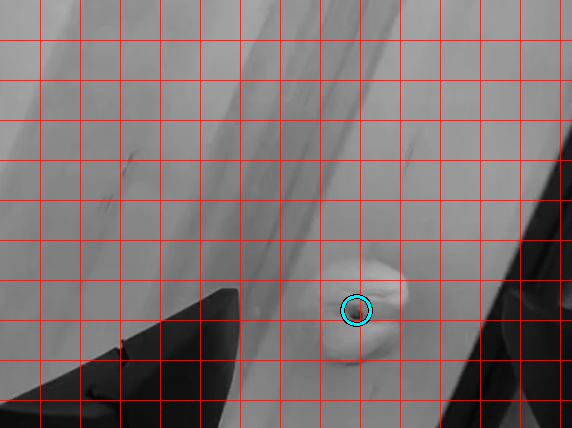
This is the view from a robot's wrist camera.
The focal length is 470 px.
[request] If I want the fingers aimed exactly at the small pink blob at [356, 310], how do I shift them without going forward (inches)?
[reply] Left 0.1in / down 1.1in.
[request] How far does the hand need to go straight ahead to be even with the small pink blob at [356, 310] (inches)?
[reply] Approximately 1.9in.
